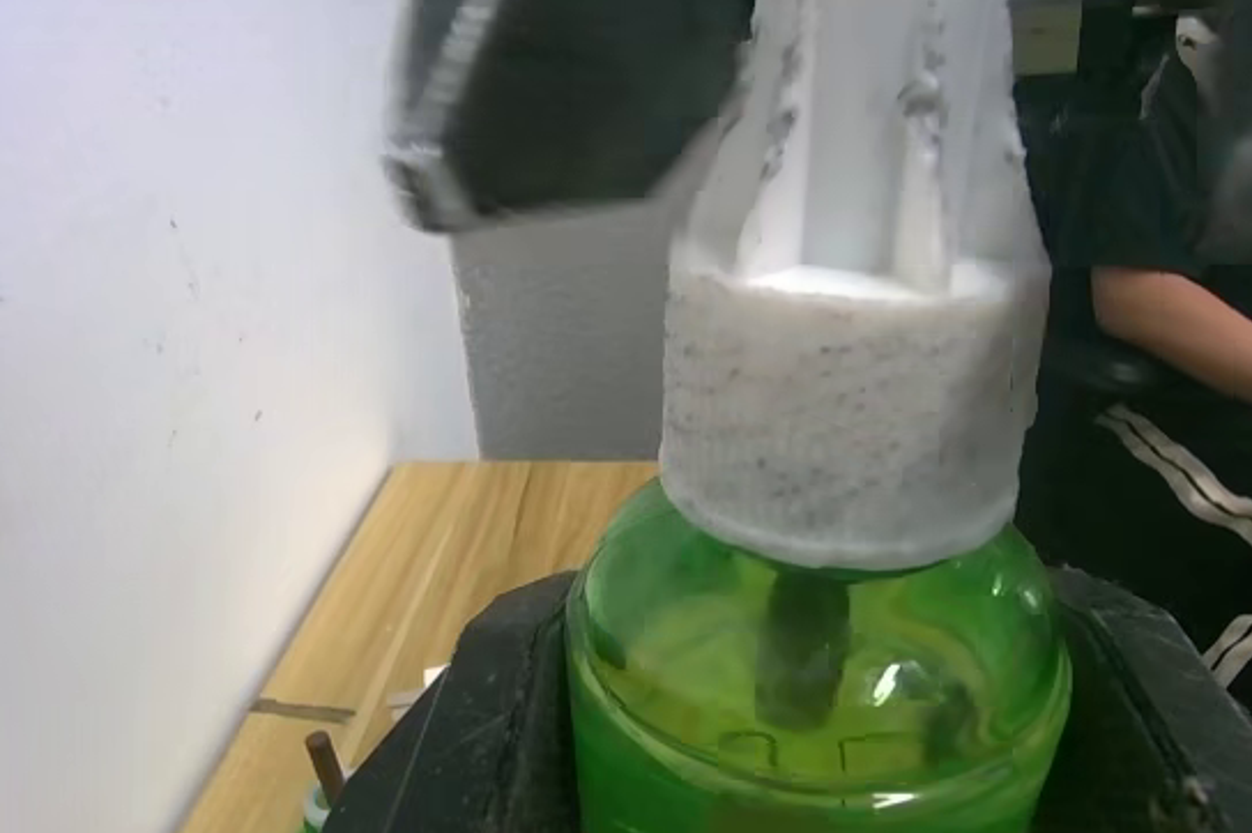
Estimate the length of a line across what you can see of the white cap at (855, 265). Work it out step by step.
Real size ≈ 2.4 cm
Edges: (673, 257), (1047, 275)
Apparent size = √((1047 − 673)² + (275 − 257)²) = 374 px
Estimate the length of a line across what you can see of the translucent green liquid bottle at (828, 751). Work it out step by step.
Real size ≈ 3.6 cm
Edges: (575, 719), (1040, 779)
Apparent size = √((1040 − 575)² + (779 − 719)²) = 469 px
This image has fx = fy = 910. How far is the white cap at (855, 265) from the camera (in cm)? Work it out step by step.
Depth = focal length × real size ÷ apparent size = 910 × 2.4 ÷ 374 = 5.8 cm
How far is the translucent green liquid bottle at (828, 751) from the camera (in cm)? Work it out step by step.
Depth = focal length × real size ÷ apparent size = 910 × 3.6 ÷ 469 = 7.0 cm
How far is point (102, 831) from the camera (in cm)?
29.6
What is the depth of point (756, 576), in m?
0.06
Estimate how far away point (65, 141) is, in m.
0.28
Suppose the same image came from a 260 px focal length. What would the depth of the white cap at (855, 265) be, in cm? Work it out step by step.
Depth = focal length × real size ÷ apparent size = 260 × 2.4 ÷ 374 = 1.7 cm
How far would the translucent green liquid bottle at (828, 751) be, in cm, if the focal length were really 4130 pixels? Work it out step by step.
Depth = focal length × real size ÷ apparent size = 4130 × 3.6 ÷ 469 = 31.7 cm
